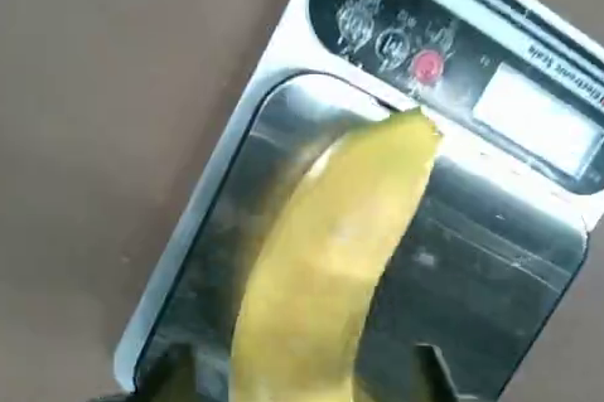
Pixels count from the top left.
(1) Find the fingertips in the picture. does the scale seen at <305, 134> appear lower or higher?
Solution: Higher
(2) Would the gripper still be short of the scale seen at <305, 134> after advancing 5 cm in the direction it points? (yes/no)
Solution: No
